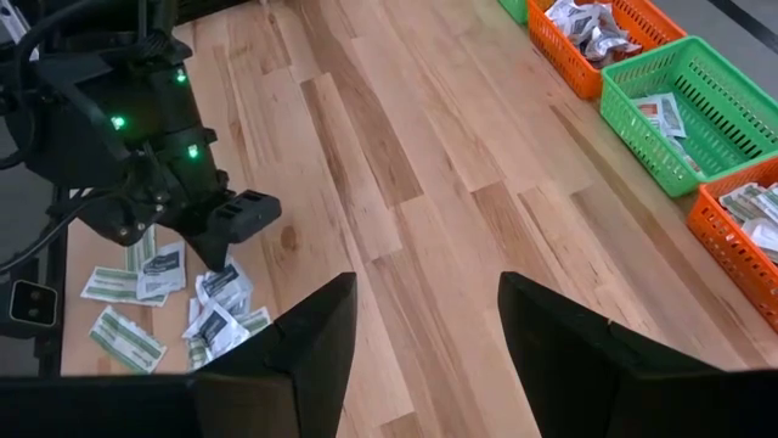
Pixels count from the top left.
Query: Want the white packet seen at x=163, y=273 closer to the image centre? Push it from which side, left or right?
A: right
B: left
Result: B: left
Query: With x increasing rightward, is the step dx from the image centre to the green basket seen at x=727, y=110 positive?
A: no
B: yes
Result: B: yes
